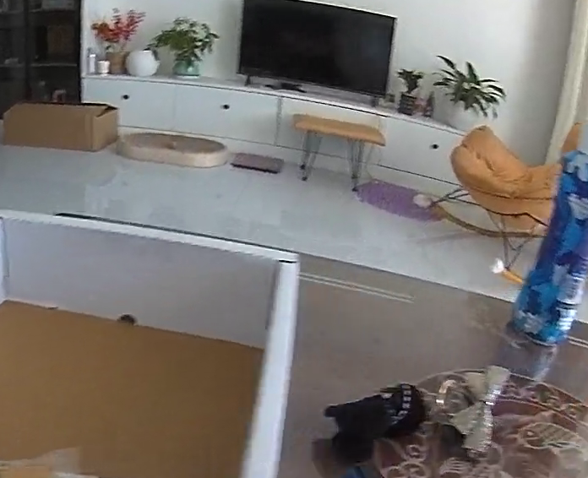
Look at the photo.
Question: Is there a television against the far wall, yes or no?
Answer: Yes, there is.

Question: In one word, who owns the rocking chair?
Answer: Unknown

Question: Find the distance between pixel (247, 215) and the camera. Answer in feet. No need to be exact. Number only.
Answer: 7

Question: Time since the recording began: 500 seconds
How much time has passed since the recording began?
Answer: 500 seconds have passed since the recording began.

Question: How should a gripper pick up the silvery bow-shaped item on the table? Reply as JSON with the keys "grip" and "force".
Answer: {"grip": "pinch it across its narrow middle", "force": "gentle"}

